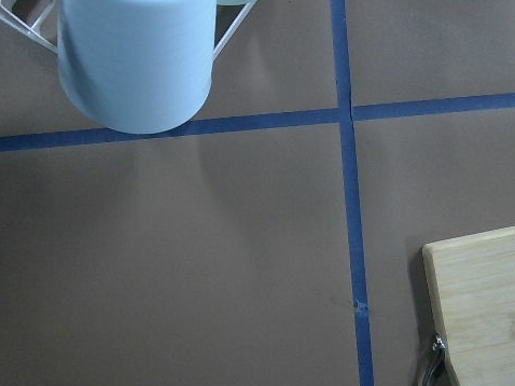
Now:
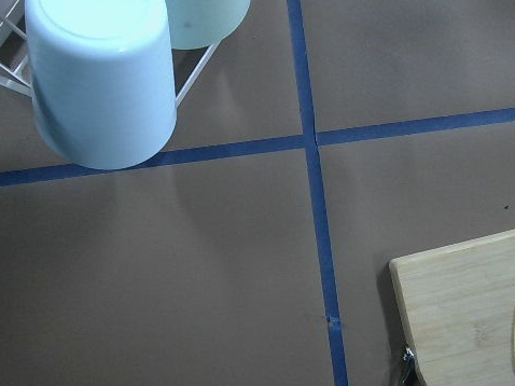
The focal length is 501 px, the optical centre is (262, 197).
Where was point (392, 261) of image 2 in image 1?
[427, 246]
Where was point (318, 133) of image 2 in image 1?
[354, 107]
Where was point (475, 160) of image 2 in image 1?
out of view
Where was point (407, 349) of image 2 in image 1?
[438, 339]
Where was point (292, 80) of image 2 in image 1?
[329, 49]
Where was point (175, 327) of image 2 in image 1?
[194, 306]
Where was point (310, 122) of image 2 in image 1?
[346, 95]
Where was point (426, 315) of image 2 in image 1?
[459, 304]
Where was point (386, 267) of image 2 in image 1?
[419, 252]
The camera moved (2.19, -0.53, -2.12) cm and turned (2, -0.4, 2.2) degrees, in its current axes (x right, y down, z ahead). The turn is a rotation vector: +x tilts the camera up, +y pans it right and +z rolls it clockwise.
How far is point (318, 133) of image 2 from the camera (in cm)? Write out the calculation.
Same point in image 1: (354, 107)
Lens distortion: small
Without the rotation = (354, 107) rotated by (-2, 0.4, -2.2) degrees = (354, 121)
Parallax in x = 354 - 318 = 36 px
Pixels from centre = 354 - 262 = 92 px
Depth = (focal length * move right - pixels from centre * move ahead) / parallax = (501 * 2.19 - 92 * (-2.12)) / 36 = (1097.19 - (-195.04)) / 36 = 1292.23 / 36 = 35.9 cm
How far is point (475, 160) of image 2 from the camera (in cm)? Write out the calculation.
Same point in image 1: out of view, so can't triangulate
Estimated depth: about 36.6 cm
